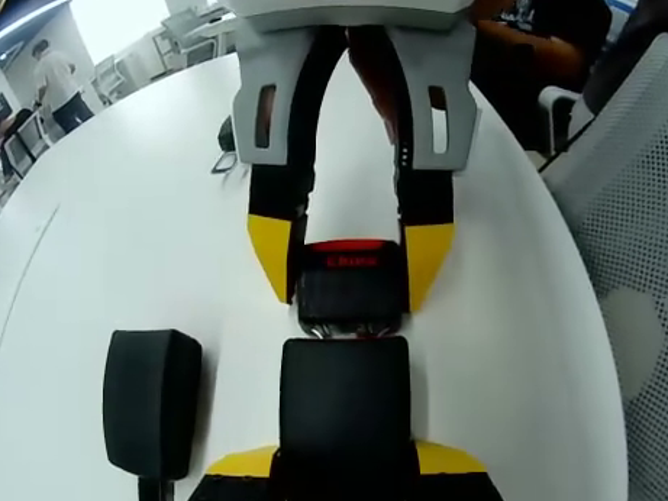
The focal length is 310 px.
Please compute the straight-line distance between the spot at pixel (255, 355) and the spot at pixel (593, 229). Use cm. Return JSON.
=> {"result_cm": 25.1}
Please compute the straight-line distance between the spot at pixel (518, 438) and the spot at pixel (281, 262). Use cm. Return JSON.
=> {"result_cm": 13.8}
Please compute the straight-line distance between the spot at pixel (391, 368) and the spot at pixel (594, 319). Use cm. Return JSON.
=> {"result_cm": 13.2}
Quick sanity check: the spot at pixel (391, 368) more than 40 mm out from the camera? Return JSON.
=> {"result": true}
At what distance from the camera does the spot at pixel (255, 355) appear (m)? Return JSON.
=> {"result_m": 0.143}
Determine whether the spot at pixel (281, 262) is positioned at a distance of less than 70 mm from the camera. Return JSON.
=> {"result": false}
